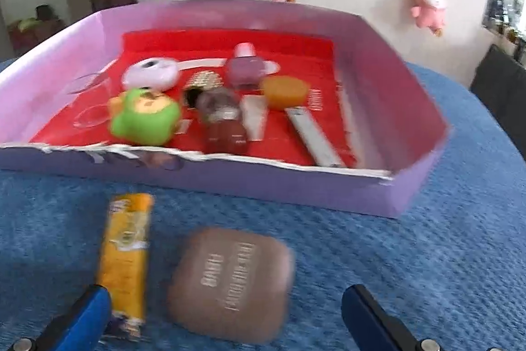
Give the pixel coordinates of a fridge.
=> Fridge not visible.
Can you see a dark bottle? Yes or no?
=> Yes.
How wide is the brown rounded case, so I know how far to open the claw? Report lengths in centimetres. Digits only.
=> 4.7
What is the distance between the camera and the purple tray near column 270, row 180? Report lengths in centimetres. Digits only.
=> 13.1
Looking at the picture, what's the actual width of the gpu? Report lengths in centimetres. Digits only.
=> Can't see any gpu.
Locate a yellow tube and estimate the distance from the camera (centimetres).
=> column 127, row 262, 12.1 cm
